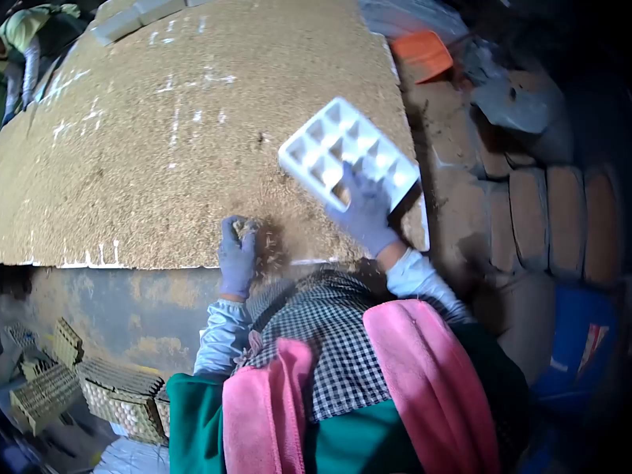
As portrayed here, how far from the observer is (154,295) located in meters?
1.246

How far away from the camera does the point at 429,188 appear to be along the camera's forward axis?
5.042ft

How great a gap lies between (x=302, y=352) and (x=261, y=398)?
0.230 ft

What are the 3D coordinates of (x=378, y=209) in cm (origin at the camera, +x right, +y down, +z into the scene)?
(11.0, -4.8, 41.7)

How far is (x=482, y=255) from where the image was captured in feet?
4.523

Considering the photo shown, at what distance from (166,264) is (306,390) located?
44.1 centimetres

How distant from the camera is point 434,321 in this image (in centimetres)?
24.7

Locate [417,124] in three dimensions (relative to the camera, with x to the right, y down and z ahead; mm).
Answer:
(697, -748, 1405)

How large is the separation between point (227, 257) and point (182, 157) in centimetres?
29.1

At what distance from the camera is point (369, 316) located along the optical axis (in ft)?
0.935

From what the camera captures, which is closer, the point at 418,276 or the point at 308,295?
the point at 418,276

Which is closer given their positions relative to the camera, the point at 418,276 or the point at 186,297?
the point at 418,276

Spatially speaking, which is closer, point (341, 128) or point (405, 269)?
point (405, 269)

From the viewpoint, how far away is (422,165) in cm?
150.8

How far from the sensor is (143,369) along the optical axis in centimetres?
114.6

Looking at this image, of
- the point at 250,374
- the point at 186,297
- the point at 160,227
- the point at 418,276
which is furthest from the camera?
the point at 186,297

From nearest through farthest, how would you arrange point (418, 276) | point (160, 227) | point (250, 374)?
point (250, 374) < point (418, 276) < point (160, 227)

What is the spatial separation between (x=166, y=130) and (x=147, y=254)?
1.046 ft

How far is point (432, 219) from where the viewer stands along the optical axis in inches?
60.79

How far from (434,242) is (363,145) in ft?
4.108

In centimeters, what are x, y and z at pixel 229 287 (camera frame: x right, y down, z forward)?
(-15.0, 8.8, 39.9)

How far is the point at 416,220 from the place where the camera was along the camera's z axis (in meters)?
0.585

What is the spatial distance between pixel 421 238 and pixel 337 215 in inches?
10.67
